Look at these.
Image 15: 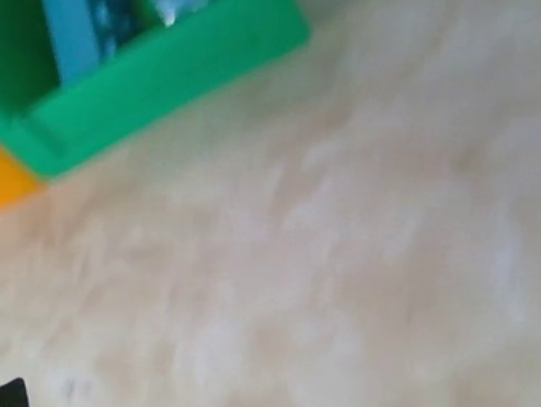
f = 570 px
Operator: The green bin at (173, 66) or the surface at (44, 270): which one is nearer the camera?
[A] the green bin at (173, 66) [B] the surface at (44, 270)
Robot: [A]
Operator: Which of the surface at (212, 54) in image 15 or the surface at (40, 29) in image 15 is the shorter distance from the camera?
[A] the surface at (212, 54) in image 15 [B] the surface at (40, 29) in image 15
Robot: [A]
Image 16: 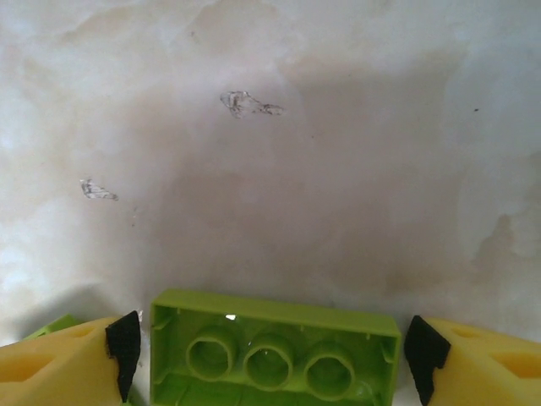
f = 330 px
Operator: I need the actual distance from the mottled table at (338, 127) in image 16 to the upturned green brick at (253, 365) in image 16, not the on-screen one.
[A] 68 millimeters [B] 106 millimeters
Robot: [A]
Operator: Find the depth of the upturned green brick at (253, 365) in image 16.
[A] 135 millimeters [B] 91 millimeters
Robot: [B]
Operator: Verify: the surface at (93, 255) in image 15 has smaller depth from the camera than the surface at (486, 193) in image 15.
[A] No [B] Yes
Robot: [A]
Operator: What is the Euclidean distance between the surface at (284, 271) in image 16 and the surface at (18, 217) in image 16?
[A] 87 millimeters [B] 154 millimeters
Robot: [A]
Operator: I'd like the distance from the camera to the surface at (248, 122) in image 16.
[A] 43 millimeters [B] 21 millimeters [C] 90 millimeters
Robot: [C]
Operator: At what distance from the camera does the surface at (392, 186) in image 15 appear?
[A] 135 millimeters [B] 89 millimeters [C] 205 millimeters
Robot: [C]
